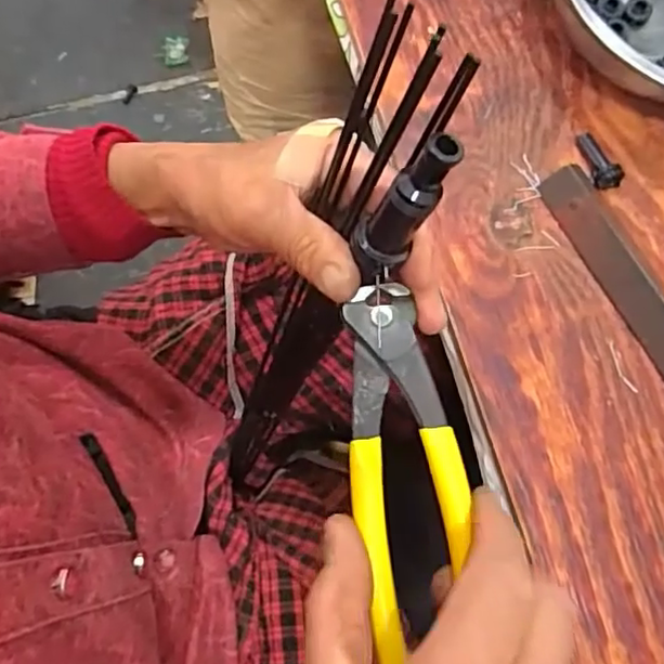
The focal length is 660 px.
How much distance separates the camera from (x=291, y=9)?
35.99 inches

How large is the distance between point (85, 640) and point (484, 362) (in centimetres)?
24.6

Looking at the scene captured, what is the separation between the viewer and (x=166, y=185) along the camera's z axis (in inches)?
12.50

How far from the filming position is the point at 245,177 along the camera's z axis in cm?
28.6

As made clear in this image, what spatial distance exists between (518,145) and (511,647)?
1.038ft

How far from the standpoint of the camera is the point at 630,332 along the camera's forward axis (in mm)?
399

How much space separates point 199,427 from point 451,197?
25.5cm

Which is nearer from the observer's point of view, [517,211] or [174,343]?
[517,211]

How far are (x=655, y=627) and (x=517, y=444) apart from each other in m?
0.11

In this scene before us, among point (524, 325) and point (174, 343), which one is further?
point (174, 343)

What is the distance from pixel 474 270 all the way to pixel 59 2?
1.43 m

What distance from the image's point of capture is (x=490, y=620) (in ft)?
0.69

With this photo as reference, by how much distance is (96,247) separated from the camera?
353 millimetres

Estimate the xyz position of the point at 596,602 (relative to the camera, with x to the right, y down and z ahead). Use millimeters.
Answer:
(141, 140, 373)

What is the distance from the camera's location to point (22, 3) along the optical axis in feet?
4.66

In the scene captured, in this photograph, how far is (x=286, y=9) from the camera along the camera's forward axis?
3.025 ft

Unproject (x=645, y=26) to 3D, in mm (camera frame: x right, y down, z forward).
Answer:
(223, -220, 444)

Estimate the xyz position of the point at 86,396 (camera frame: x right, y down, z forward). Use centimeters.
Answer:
(-15.8, 3.8, 43.0)

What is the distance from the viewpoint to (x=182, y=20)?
1.38 meters

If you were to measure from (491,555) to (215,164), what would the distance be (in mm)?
197
